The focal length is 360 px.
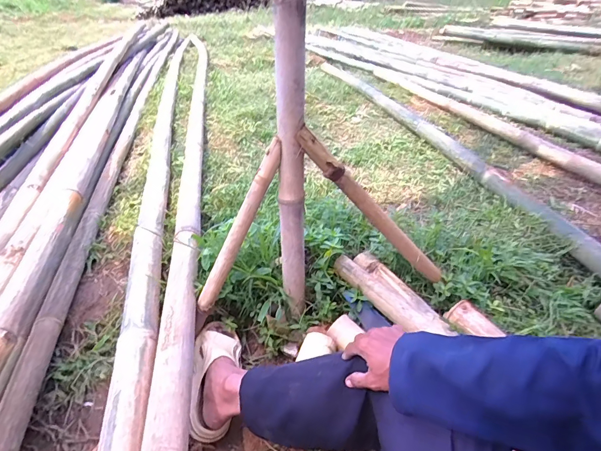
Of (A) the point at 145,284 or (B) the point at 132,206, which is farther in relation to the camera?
(B) the point at 132,206

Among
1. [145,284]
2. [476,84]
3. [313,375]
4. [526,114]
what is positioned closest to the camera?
[313,375]

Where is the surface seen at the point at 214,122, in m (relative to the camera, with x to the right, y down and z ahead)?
(-0.465, -0.556, 1.955)

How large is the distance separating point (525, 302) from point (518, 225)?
296 millimetres

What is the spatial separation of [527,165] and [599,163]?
0.809ft

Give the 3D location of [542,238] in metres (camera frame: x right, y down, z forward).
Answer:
(0.747, 0.040, 1.120)

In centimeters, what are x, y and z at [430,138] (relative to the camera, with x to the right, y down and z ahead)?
(60.4, -40.4, 169.0)

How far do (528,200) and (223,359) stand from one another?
1.159 meters

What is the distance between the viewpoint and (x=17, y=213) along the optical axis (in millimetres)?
1157

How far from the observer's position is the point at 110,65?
2398 mm

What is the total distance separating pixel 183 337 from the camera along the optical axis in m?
0.738

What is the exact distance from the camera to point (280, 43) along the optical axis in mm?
630

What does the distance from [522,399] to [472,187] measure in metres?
1.088

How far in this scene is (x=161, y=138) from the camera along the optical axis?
170.2 centimetres

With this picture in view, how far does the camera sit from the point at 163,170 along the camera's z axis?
4.730 ft

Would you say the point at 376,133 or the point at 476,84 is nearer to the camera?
the point at 376,133

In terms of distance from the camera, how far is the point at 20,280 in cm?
81.6

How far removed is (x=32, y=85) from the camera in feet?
6.511

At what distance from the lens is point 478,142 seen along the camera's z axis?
5.584 feet

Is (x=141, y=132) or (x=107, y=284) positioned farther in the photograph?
(x=141, y=132)

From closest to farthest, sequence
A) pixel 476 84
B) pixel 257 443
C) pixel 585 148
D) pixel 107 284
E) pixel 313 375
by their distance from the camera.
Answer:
pixel 313 375 < pixel 257 443 < pixel 107 284 < pixel 585 148 < pixel 476 84

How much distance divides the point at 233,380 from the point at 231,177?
0.909 meters

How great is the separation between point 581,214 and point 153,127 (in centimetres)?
190.3
